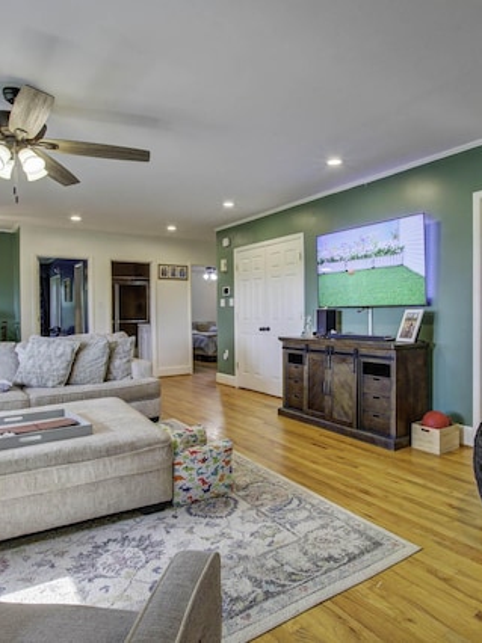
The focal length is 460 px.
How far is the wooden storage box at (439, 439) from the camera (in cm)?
367.0
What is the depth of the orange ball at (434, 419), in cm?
370.5
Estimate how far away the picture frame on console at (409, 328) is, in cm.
405.5
